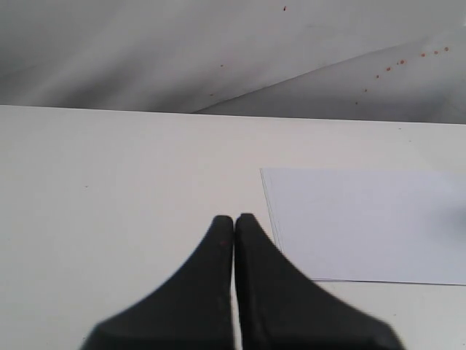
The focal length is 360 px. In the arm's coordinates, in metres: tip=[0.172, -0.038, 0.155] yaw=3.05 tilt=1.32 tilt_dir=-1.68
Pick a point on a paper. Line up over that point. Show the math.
Paper: at (346, 225)
Spot straight below the gripper: below the image
Error right in the image ≈ 0.155 m
Error up in the image ≈ 0.237 m
Image right, in the arm's axes = (cos(yaw), sin(yaw)) = (cos(3.05), sin(3.05)) = (-0.996, 0.091)
Image up, in the arm's axes = (-sin(yaw), cos(yaw)) = (-0.091, -0.996)
Move = error right * image right + error up * image up = 0.155 * (-0.996, 0.091) + 0.237 * (-0.091, -0.996) = (-0.176, -0.222) m
Goal = tip + move = (0.172, -0.038) + (-0.176, -0.222) = (-0.004, -0.260) m
Length of the move = sqrt((-0.176)^2 + (-0.222)^2) = 0.283 m
Lined up before the move (within 0.02 m)? 0.283 >= 0.02, so no
